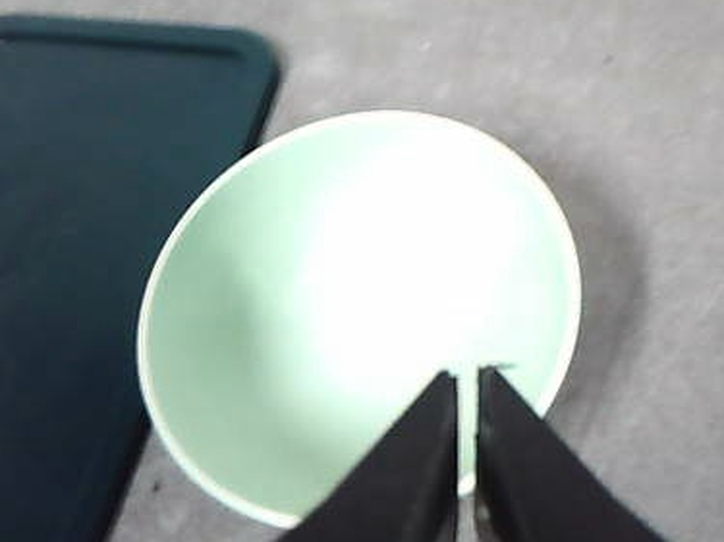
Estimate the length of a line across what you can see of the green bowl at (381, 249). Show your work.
True size ≈ 13.8 cm
Edge pixels: (139, 354), (579, 270)
Apparent size = √((579 − 139)² + (354 − 270)²) = 448 px
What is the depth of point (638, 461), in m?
0.283
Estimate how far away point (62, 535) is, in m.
0.290
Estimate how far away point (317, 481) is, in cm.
27.8
